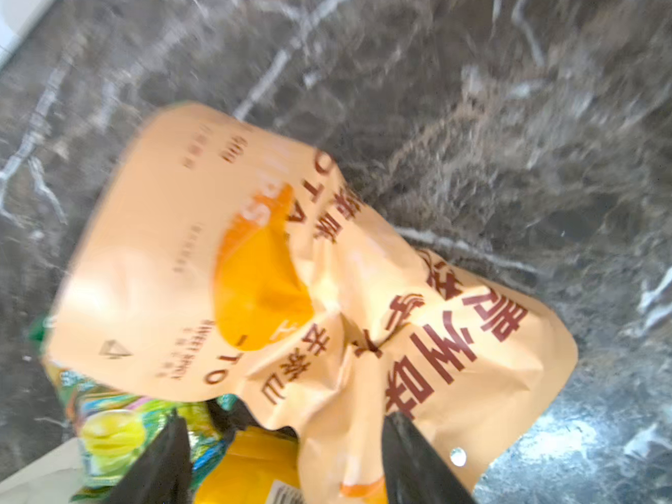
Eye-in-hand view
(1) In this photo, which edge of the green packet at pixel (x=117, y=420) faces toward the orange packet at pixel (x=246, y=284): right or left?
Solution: Right.
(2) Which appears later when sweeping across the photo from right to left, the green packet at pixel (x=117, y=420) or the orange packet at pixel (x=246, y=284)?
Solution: The green packet.
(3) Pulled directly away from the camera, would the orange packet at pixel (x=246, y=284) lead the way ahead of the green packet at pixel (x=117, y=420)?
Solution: No.
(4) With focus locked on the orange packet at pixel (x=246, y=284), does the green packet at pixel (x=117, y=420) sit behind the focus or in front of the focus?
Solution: Behind the focus.
